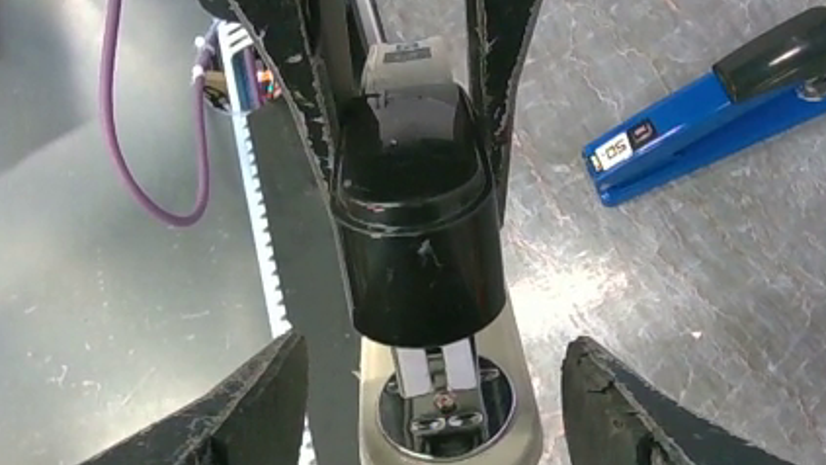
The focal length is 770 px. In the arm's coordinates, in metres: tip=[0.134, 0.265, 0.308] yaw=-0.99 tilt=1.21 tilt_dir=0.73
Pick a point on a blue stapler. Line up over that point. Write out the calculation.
Blue stapler: at (793, 73)
Where the gripper would land: (431, 350)
Error right in the picture ≈ 0.101 m
Error up in the picture ≈ 0.170 m
Picture right, in the arm's axes = (cos(yaw), sin(yaw)) = (cos(-0.99), sin(-0.99)) = (0.549, -0.836)
Picture up, in the arm's axes = (-sin(yaw), cos(yaw)) = (0.836, 0.549)
Move = error right × picture right + error up × picture up = 0.101 × (0.549, -0.836) + 0.170 × (0.836, 0.549) = (0.198, 0.009) m
New position = tip + move = (0.134, 0.265) + (0.198, 0.009) = (0.332, 0.274) m
Length of the move = √(0.198² + 0.009²) = 0.198 m
Lined up already (within 0.02 m)? 0.198 ≥ 0.02, so no
